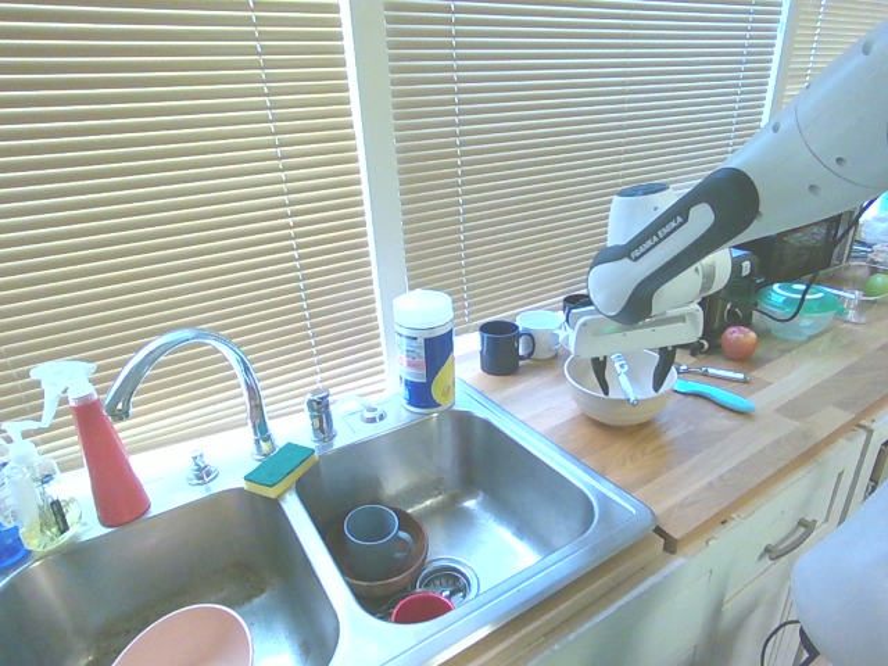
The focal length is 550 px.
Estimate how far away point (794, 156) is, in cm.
45.1
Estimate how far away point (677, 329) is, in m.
0.823
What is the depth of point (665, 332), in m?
0.825
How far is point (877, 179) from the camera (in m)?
0.428
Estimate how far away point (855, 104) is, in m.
0.401
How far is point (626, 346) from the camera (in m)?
0.834
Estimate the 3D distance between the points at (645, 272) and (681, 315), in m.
0.261
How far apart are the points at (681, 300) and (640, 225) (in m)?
0.116
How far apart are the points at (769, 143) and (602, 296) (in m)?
0.235
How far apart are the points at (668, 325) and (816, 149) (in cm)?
40.6
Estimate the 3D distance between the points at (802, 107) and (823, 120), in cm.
2.7
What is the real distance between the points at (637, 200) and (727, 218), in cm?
21.5
